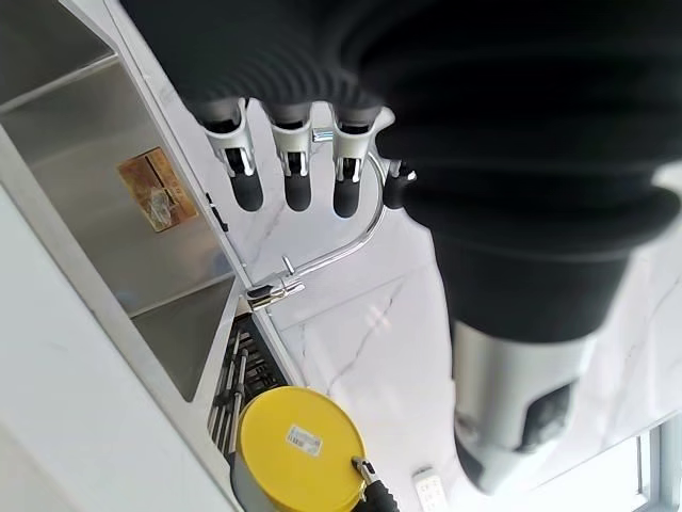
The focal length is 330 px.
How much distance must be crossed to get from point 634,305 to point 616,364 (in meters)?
0.187

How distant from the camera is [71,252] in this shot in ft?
0.537

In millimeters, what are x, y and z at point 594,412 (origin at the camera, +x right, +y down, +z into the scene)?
(765, 425, 1034)

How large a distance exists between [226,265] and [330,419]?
1.028 ft

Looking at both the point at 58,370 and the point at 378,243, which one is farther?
the point at 378,243

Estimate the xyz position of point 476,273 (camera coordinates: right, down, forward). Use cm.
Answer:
(2.7, 0.0, 7.0)

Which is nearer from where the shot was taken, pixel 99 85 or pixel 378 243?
pixel 99 85

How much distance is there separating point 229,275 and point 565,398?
58.1 centimetres

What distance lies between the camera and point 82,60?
0.461m

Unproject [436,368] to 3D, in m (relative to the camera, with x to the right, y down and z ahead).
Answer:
(0.233, 0.244, 0.871)

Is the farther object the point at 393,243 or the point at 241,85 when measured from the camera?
the point at 393,243

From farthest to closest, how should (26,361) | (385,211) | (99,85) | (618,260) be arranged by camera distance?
(385,211)
(99,85)
(26,361)
(618,260)

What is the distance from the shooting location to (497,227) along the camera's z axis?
63 millimetres

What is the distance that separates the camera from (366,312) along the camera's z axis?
79.2 cm

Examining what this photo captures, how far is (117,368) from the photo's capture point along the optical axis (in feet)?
0.542

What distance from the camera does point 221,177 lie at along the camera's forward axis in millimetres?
642

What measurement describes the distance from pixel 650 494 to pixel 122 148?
2.034 metres

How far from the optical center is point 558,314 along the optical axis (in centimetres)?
6.6

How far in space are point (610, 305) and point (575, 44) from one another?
0.048m

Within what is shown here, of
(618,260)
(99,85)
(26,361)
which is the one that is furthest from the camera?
(99,85)

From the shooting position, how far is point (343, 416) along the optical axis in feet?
1.741

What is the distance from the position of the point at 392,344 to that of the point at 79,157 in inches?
27.67

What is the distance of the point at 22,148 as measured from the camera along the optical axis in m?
0.447
